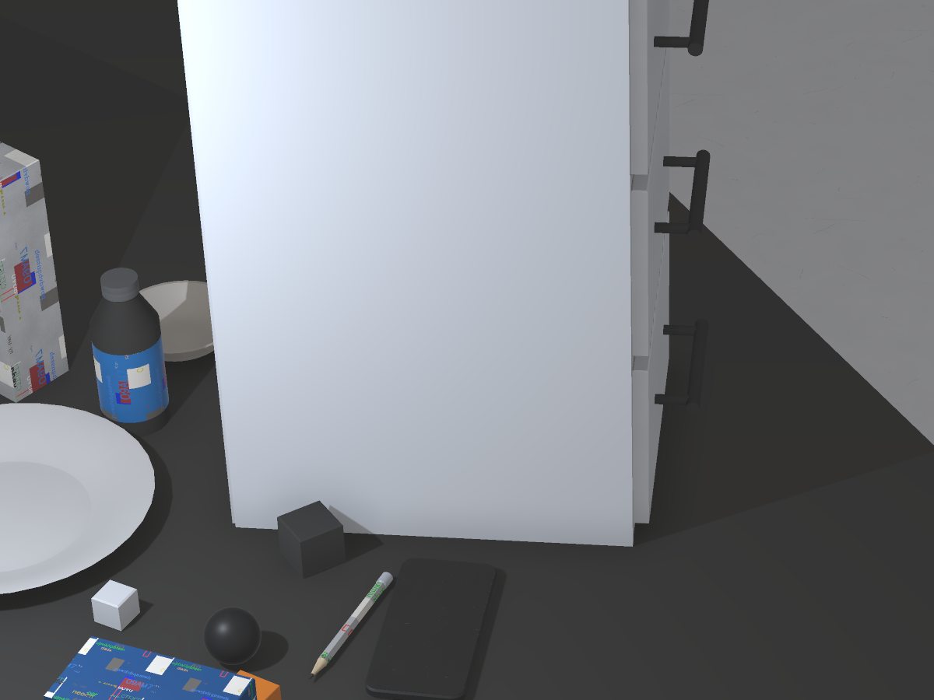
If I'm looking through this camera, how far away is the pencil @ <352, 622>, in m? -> Depth: 2.23 meters.
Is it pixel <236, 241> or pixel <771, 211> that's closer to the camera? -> Should be pixel <236, 241>.
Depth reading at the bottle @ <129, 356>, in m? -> The depth is 2.40 meters.
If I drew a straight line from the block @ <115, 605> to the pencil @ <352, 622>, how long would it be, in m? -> My estimate is 0.18 meters.
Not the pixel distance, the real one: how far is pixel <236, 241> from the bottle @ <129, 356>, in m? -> 0.25 meters or so.
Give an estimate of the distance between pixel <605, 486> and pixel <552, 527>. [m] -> About 0.06 meters, straight-line.
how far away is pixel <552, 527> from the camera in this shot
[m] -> 2.31 meters or so.
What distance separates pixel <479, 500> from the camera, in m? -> Looks like 2.30 meters.
